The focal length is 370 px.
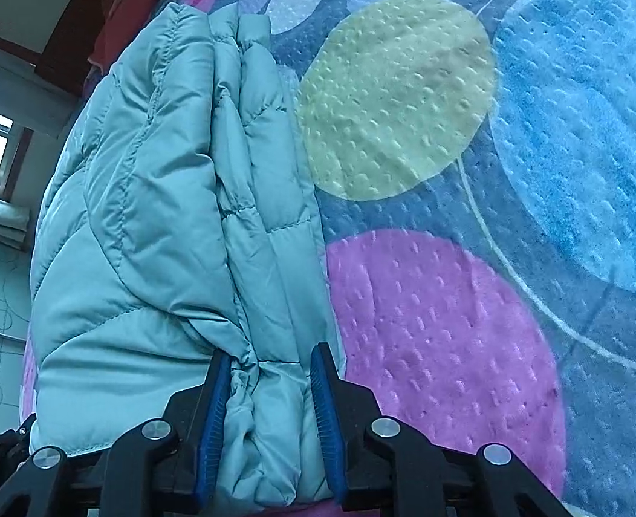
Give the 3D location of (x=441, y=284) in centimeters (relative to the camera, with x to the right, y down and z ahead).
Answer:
(3.6, 0.7, 10.3)

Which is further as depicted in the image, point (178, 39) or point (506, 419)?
point (178, 39)

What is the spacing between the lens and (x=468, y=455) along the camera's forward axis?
0.231 ft

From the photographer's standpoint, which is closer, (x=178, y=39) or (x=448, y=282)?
(x=448, y=282)

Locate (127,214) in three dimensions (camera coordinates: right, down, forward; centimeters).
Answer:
(-6.9, -1.6, 12.1)

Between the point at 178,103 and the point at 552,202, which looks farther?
the point at 178,103

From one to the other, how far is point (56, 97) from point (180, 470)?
2.042m

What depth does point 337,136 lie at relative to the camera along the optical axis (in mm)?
149

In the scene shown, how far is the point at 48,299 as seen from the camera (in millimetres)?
121

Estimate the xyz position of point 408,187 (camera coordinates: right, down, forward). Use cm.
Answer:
(3.1, -2.4, 12.0)

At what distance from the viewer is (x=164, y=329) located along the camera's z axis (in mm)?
112

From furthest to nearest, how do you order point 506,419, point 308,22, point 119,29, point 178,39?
point 119,29, point 308,22, point 178,39, point 506,419

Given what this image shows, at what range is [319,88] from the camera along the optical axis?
166mm

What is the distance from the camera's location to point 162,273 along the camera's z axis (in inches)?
4.44

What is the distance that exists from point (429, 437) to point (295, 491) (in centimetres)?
4.3

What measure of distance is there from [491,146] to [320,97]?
3.54 inches

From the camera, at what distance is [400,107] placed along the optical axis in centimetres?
12.9

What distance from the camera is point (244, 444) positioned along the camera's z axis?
0.317 feet

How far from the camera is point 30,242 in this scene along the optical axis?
2.065 m

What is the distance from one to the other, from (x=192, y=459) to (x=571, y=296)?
0.315ft

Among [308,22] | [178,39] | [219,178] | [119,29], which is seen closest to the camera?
[219,178]

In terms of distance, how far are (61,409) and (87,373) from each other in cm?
1.9

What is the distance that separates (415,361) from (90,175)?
0.150m
